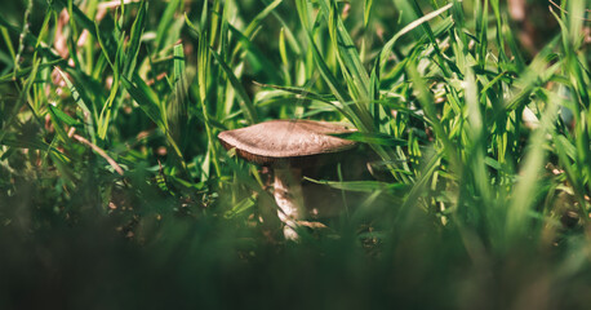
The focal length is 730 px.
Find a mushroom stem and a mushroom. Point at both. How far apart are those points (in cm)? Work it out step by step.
Mushroom stem: at (289, 199), depth ≈ 32.9 cm
Mushroom: at (287, 158), depth ≈ 29.8 cm
Difference in the image plane ≈ 1.9 cm
Depth difference = 32.9 − 29.8 = 3.1 cm
Straight-line distance = √(difference in the image plane² + depth difference²) = √(1.9² + 3.1²) = 3.6 cm
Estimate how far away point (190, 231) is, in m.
0.244
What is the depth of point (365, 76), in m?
0.310
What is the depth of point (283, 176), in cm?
32.9
